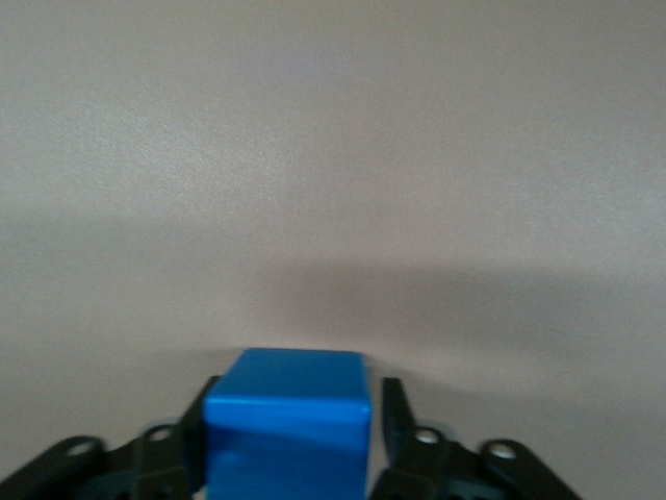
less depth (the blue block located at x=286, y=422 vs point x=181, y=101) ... blue block located at x=286, y=422
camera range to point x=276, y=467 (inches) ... 5
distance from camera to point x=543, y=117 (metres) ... 0.16
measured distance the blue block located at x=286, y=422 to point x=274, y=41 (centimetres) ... 14
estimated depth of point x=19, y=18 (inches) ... 6
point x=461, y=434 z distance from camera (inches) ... 7
